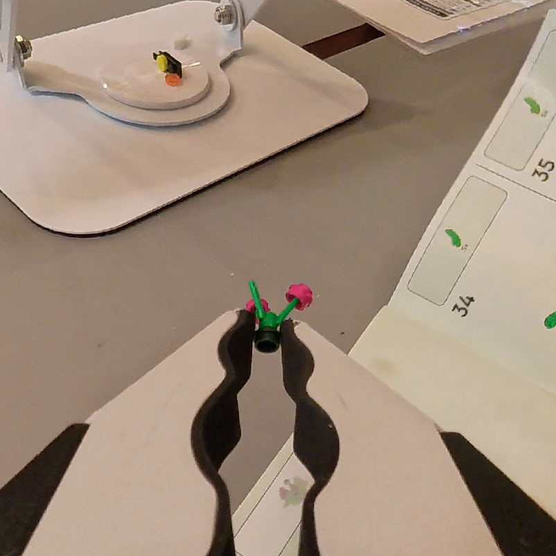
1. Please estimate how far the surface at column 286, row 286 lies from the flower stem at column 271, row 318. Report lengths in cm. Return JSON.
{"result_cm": 11.5}
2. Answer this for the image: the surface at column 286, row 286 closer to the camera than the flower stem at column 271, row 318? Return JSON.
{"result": false}
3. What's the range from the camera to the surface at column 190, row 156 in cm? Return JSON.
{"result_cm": 30.8}
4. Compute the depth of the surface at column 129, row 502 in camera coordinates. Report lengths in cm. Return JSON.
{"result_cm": 7.6}
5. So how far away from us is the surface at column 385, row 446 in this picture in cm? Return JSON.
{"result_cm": 8.8}
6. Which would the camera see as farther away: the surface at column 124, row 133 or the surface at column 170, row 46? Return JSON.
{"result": "surface at column 170, row 46"}
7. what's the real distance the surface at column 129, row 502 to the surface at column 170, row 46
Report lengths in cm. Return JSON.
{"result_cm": 34.3}
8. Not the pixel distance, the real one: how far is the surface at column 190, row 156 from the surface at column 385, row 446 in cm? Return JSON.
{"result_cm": 24.5}
